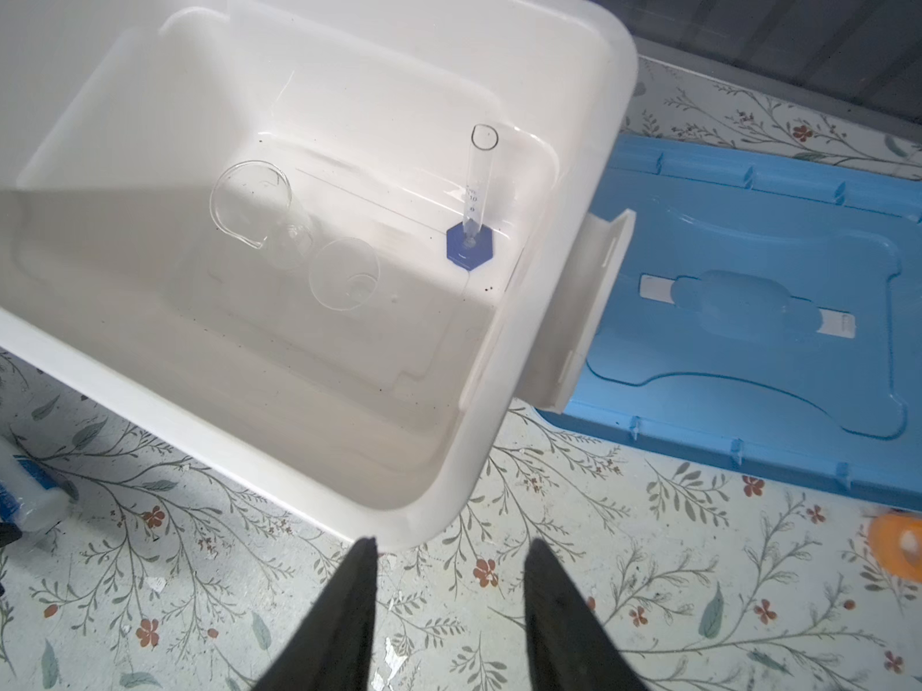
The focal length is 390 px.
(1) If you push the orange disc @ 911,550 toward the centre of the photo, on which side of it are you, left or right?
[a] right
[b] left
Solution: [a]
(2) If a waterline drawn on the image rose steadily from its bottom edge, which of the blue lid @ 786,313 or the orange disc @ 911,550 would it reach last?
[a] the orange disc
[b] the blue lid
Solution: [b]
